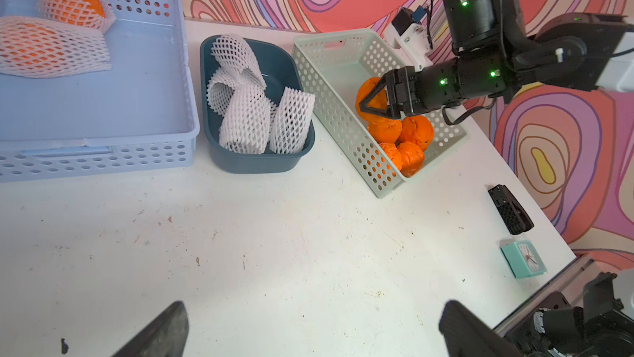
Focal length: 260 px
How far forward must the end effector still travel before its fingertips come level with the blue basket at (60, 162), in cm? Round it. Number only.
20

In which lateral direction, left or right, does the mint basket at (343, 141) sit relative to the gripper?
right

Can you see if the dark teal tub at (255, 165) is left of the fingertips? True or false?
true

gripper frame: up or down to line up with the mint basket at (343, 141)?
down

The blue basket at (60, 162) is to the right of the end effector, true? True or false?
false

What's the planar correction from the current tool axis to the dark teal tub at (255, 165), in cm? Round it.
9 to the left / 8 down

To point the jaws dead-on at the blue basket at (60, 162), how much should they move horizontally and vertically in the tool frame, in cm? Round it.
29 to the left / 4 down

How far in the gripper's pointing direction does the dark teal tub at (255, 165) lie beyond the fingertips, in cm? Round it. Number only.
28

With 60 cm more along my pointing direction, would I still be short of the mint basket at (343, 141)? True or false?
false

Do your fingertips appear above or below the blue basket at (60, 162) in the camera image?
below

